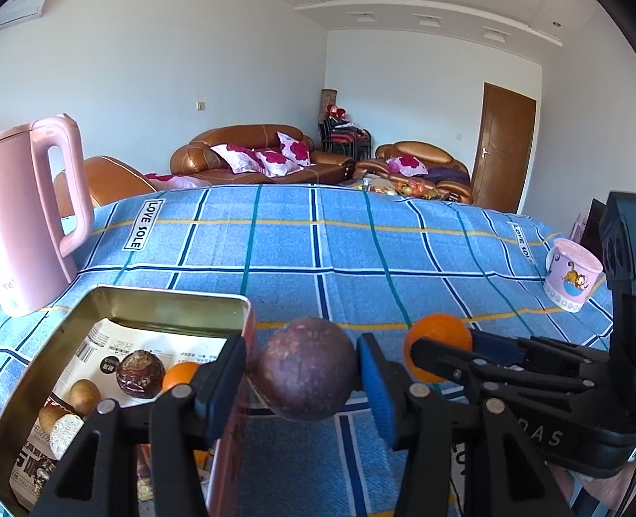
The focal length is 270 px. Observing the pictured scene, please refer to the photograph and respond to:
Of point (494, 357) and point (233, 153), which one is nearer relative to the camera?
point (494, 357)

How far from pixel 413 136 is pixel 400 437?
429.0 cm

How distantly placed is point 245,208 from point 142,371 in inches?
9.84

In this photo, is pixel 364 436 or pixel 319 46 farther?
pixel 319 46

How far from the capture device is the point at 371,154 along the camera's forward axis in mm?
3951

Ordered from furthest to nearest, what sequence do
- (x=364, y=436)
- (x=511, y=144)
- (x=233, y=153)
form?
(x=511, y=144) > (x=233, y=153) > (x=364, y=436)

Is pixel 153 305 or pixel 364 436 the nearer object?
pixel 364 436

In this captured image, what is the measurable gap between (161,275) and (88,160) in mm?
1124

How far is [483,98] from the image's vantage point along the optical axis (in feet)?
9.458

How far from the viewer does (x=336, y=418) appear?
0.147m

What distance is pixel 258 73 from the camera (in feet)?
8.548

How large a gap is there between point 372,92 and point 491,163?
213.8 centimetres

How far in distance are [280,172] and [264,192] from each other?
213.2cm

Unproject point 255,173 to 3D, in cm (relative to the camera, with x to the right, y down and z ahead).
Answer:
(-49.7, -69.1, 203.2)

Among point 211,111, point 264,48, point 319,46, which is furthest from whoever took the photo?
point 319,46

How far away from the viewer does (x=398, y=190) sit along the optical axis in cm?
188.3

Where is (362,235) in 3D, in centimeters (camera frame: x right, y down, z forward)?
(5.6, -2.9, 33.4)

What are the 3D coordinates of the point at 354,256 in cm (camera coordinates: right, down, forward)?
(4.2, -0.3, 30.7)

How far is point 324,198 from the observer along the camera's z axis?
1.212 feet

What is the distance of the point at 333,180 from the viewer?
9.720ft

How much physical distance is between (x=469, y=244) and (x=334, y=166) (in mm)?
2944

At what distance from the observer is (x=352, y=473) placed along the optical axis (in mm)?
114

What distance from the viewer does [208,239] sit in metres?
0.301
